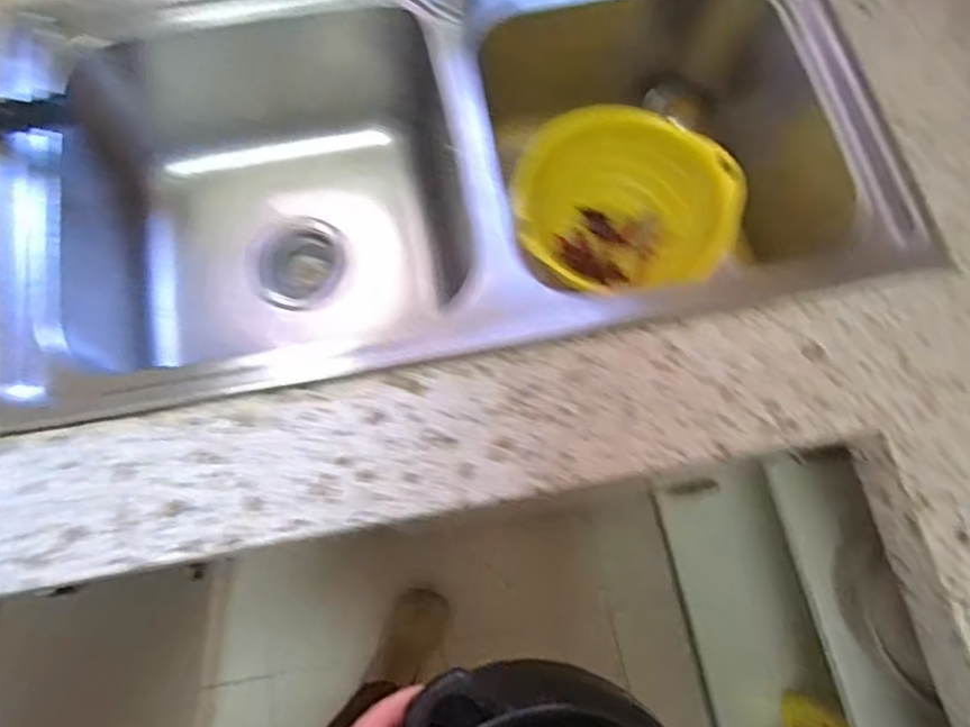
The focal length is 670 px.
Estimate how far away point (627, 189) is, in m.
0.67
